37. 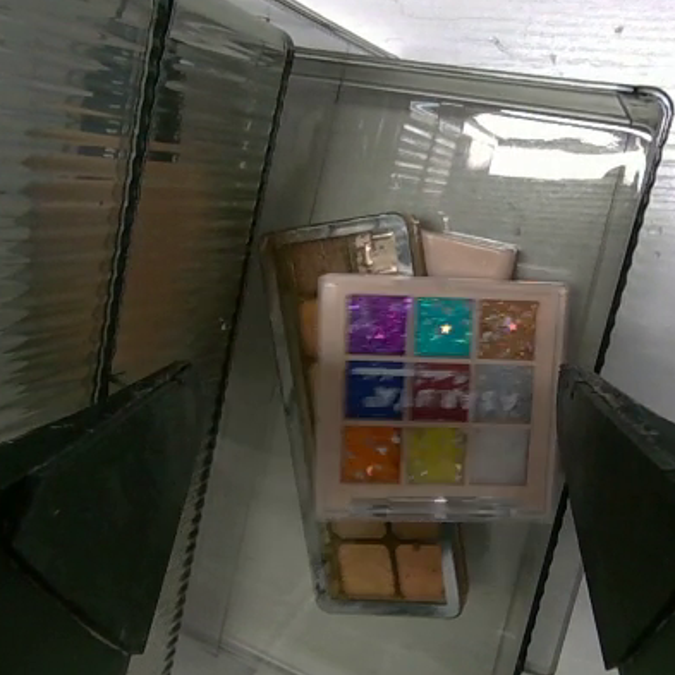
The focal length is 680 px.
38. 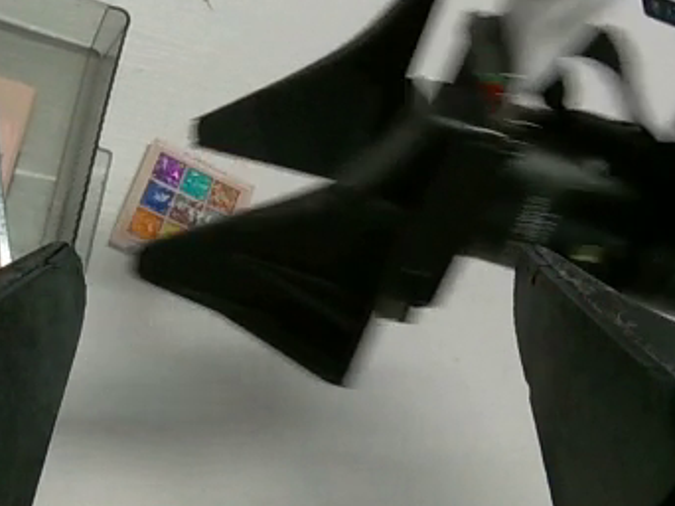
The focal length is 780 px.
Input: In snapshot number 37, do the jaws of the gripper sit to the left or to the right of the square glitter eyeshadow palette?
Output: left
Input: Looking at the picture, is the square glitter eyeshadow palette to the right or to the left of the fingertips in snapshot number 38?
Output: left
